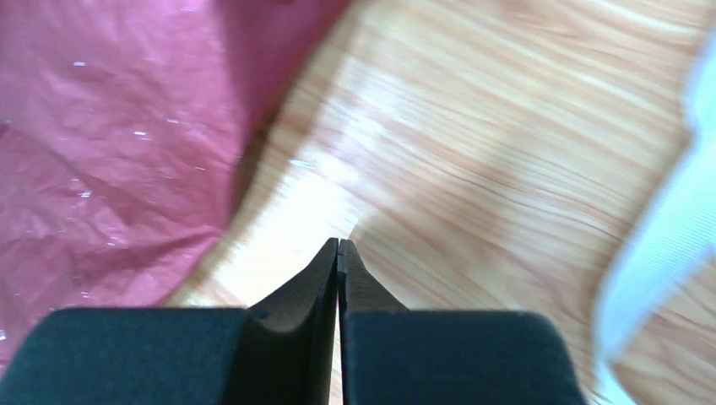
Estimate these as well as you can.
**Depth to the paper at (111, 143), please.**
16.7 cm

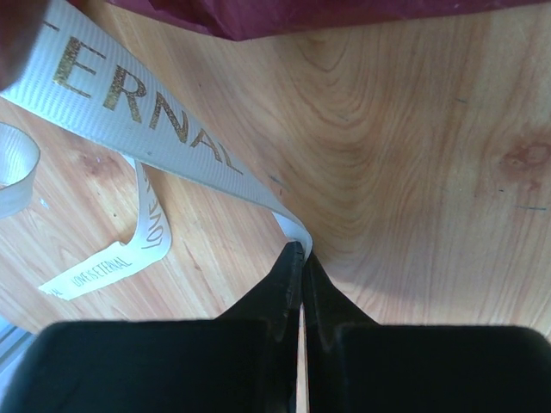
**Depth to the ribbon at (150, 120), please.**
8.2 cm

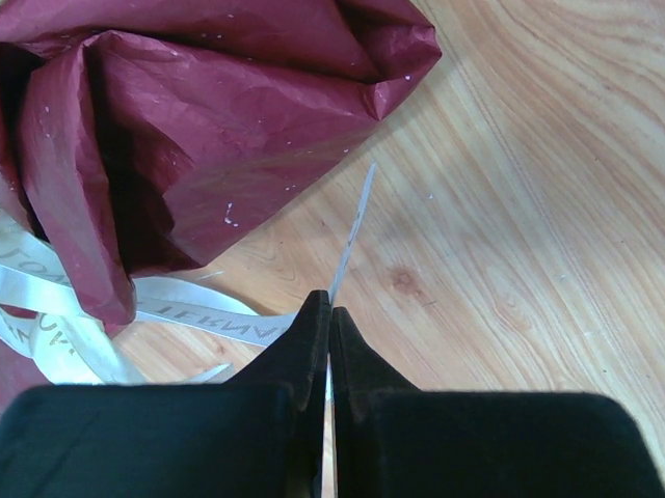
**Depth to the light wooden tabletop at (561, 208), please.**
14.7 cm

